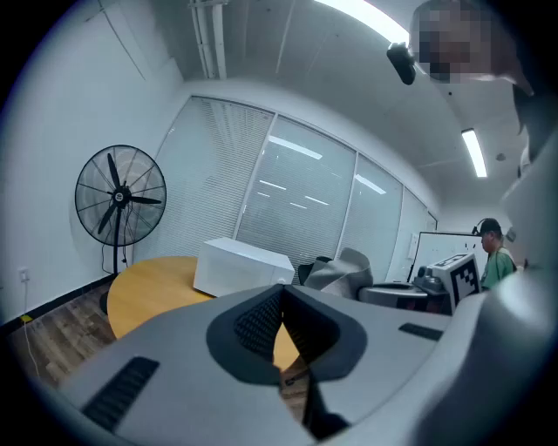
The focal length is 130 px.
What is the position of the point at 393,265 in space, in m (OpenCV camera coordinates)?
(1.739, 0.662, 1.607)

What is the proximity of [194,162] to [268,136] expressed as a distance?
792 millimetres

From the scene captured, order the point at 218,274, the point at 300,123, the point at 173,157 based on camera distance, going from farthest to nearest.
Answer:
the point at 300,123 → the point at 173,157 → the point at 218,274

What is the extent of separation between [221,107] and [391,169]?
246.8 centimetres

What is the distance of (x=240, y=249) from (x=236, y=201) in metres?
0.66

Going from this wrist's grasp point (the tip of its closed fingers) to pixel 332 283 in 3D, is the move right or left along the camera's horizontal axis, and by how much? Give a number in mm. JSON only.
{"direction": "right", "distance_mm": 70}

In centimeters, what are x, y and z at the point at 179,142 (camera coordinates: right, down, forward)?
(-107.3, -84.9, 105.7)

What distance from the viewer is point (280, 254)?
844 mm

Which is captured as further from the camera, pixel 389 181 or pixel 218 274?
pixel 389 181

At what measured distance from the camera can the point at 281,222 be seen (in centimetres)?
126.2

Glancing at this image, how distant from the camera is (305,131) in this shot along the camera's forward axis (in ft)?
4.33

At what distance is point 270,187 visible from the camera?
48.93 inches

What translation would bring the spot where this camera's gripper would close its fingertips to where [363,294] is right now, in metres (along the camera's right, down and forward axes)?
(0.115, 0.055, 0.053)

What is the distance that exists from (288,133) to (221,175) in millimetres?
847

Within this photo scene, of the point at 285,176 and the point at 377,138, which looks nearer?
the point at 285,176

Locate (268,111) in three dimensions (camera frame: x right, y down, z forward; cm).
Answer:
(-13.3, -126.2, 122.0)

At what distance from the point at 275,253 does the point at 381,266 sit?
5.476 feet

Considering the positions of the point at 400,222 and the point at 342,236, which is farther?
the point at 400,222

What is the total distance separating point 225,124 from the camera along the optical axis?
1.15m

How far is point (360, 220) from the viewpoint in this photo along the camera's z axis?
145.1cm

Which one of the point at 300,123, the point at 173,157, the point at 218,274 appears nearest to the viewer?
the point at 218,274

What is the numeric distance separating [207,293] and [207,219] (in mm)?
753

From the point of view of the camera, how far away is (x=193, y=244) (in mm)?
1109

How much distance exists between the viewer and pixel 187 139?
1074 mm

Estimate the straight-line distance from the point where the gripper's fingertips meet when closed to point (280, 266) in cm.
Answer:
49.7

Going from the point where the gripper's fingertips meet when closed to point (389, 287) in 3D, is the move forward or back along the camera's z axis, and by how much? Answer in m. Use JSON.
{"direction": "forward", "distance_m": 0.069}

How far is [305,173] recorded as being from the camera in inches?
51.75
